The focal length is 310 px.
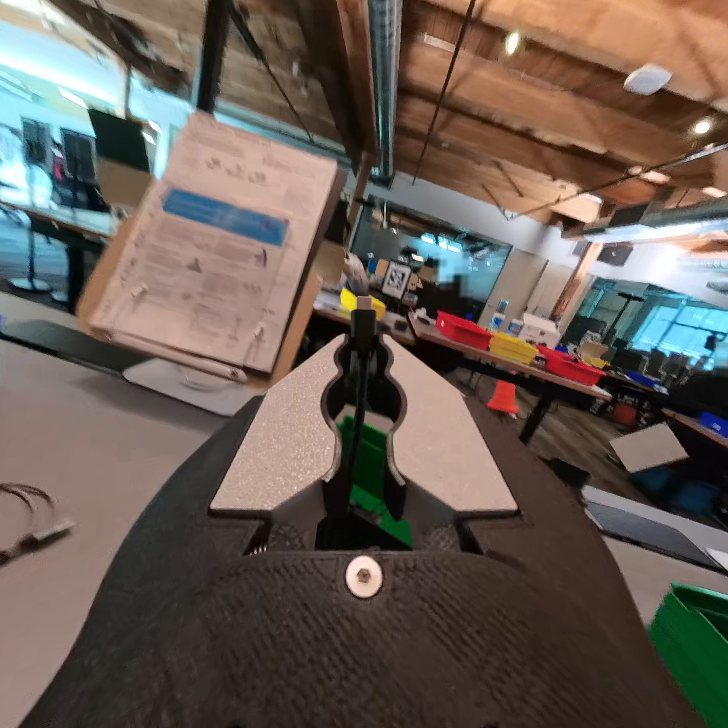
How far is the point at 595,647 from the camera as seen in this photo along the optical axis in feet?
0.140

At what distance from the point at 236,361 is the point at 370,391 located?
103.0 centimetres

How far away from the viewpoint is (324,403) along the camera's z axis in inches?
3.62

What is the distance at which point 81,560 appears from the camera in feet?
0.918

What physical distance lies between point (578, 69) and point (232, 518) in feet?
15.870

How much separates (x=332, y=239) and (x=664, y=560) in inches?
66.19

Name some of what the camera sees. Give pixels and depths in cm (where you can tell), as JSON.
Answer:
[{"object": "document stand", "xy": [212, 275], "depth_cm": 51.0}, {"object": "braided cable", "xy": [29, 541]}]

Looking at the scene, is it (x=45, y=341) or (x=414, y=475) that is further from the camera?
(x=45, y=341)

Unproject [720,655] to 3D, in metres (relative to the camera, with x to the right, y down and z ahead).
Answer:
(0.366, 0.299, 0.314)

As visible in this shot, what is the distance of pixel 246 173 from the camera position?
55.7 centimetres

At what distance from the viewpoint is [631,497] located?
245.1cm

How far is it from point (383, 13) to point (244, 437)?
3310mm

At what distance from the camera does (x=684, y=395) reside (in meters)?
2.672

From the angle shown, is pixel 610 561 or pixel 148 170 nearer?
pixel 610 561

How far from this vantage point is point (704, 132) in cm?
299.3

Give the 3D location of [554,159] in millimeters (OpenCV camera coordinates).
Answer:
(2907, -3109, 4651)

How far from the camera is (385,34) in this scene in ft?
7.860

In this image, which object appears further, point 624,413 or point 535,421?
point 624,413
